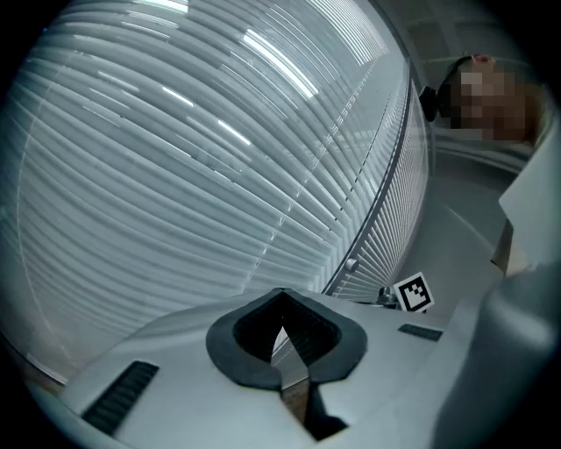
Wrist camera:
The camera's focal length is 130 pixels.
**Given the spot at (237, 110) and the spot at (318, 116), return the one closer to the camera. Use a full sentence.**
Looking at the spot at (237, 110) and the spot at (318, 116), the camera sits closer to the spot at (237, 110).

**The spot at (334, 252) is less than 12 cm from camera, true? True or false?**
False

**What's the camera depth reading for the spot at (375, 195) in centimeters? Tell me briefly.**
The spot at (375, 195) is at a depth of 26.9 cm.

